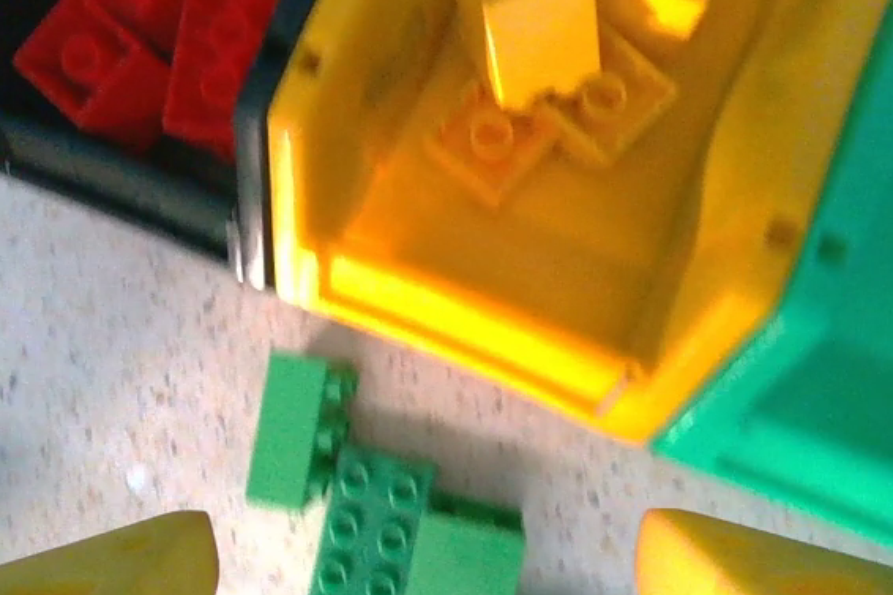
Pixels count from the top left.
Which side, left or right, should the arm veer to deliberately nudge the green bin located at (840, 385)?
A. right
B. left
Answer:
A
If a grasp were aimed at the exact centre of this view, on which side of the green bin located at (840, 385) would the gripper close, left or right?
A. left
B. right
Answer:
A
